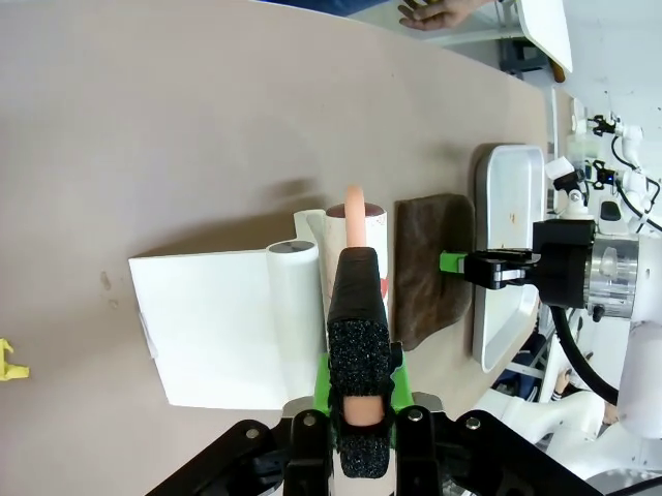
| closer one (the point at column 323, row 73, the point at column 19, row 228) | The point at column 19, row 228 |
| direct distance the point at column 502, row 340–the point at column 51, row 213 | 0.690 meters |
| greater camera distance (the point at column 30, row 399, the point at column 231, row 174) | The point at column 231, row 174 |
